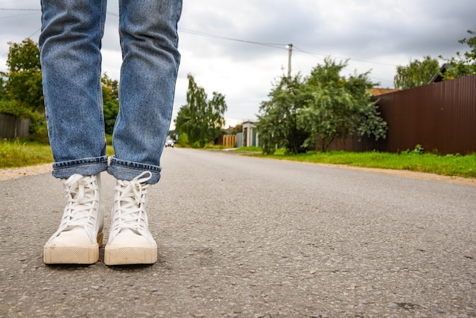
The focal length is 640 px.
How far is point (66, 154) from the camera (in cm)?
125.0
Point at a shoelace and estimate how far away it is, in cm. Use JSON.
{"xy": [131, 205], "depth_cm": 125.2}
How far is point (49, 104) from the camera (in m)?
1.274
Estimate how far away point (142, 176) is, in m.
1.273
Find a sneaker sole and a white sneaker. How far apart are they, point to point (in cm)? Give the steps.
Sneaker sole: pixel (72, 253), depth ≈ 113.8 cm
White sneaker: pixel (131, 225), depth ≈ 121.8 cm
Difference in the image plane ≈ 10.0 cm
Depth difference = 121.8 − 113.8 = 8.0 cm
Straight-line distance = √(difference in the image plane² + depth difference²) = √(10.0² + 8.0²) = 12.8 cm
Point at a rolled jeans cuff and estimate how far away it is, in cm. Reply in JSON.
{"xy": [80, 166], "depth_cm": 124.7}
